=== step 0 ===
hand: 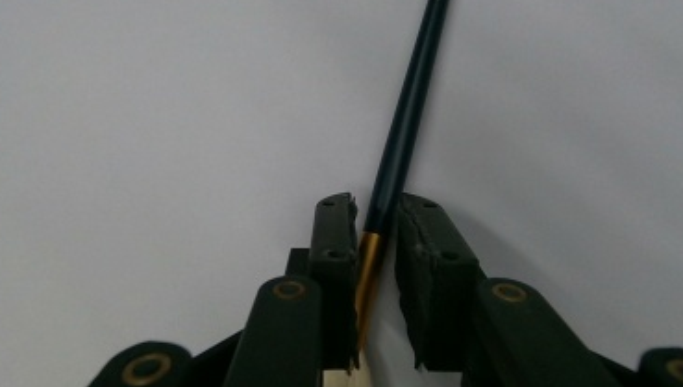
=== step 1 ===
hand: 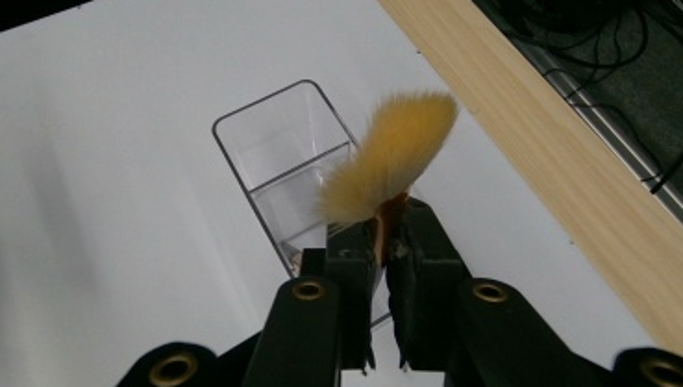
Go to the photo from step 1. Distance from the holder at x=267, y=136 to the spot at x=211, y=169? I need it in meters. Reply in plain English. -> The direct distance between the spot at x=211, y=169 and the holder at x=267, y=136 works out to 0.097 m.
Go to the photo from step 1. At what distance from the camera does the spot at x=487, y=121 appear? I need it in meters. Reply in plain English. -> The spot at x=487, y=121 is at a depth of 0.363 m.
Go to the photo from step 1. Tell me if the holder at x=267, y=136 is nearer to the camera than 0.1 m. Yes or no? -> no
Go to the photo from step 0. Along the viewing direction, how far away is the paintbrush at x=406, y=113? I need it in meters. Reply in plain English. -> The paintbrush at x=406, y=113 lies at roughly 0.115 m from the camera.
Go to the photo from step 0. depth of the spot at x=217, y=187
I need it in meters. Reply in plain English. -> The camera sees the spot at x=217, y=187 at a depth of 0.121 m.
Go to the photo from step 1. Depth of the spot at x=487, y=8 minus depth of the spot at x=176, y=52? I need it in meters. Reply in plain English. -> The distance from the camera to the spot at x=487, y=8 exceeds that to the spot at x=176, y=52 by 1.072 m.
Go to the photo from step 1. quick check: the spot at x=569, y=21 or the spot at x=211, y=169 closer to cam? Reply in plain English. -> For the spot at x=569, y=21 versus the spot at x=211, y=169, closer to the camera is the spot at x=211, y=169.
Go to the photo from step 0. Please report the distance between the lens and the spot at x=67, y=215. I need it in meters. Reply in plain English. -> From where the picture was taken, the spot at x=67, y=215 is about 0.125 m away.
